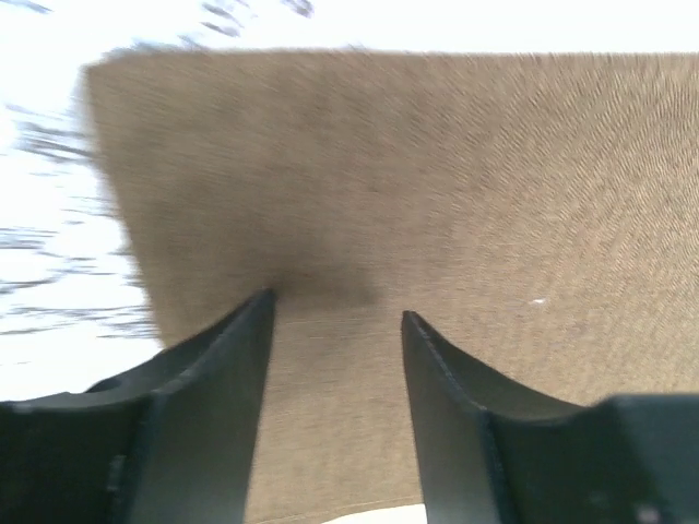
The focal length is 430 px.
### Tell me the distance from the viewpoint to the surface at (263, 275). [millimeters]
Around 149 mm

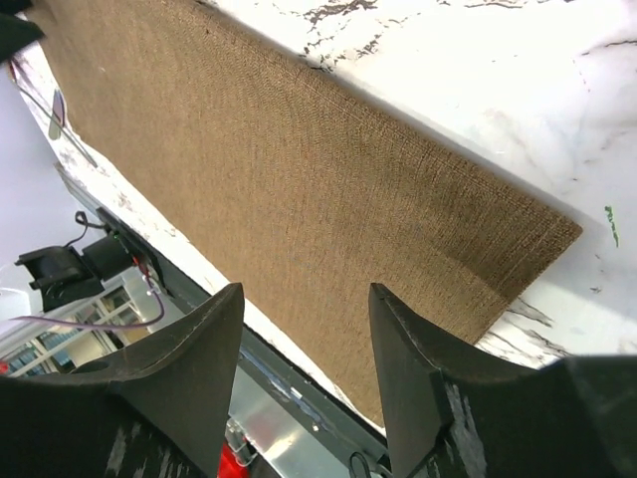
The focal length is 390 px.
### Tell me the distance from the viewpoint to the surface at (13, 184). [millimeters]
Around 730 mm

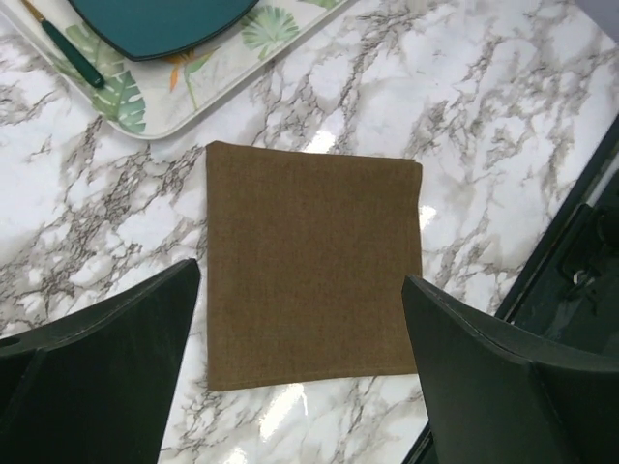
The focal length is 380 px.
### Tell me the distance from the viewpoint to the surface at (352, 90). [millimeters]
Around 455 mm

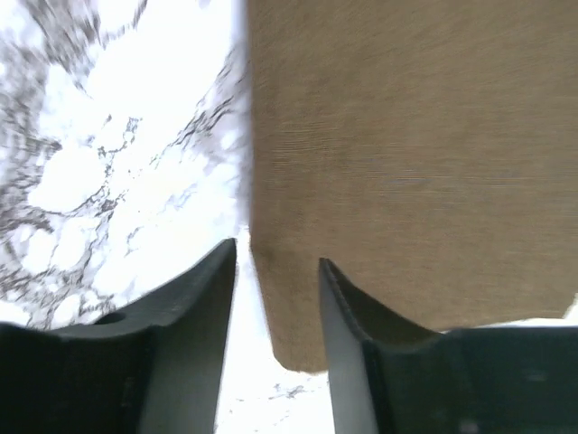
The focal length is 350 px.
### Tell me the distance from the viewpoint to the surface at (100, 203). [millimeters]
Around 167 mm

